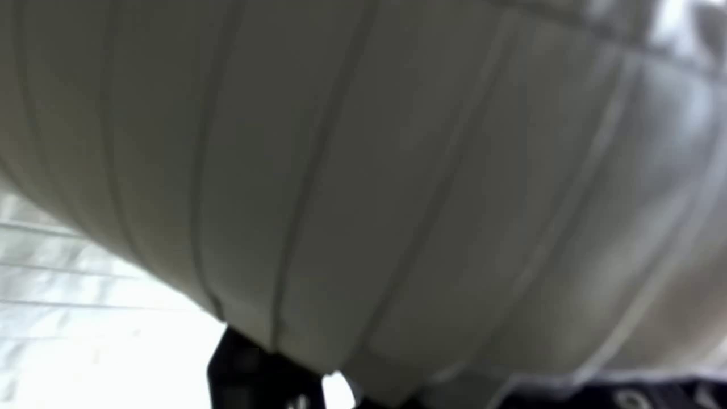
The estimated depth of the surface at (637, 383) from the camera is 7.4 cm.
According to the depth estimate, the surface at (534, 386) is 8.2 cm from the camera.
